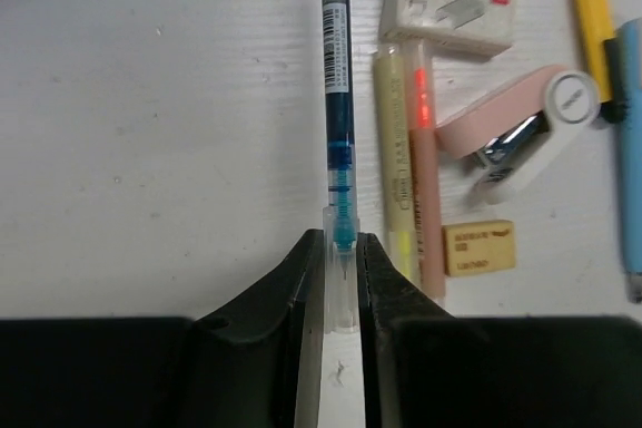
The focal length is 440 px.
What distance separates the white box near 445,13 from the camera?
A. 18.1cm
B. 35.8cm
A

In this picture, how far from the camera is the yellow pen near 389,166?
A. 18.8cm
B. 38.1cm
A

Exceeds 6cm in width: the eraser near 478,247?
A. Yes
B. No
B

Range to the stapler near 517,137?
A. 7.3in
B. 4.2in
A

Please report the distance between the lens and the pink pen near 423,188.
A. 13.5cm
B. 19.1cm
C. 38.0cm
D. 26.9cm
B

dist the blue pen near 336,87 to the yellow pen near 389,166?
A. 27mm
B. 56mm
B

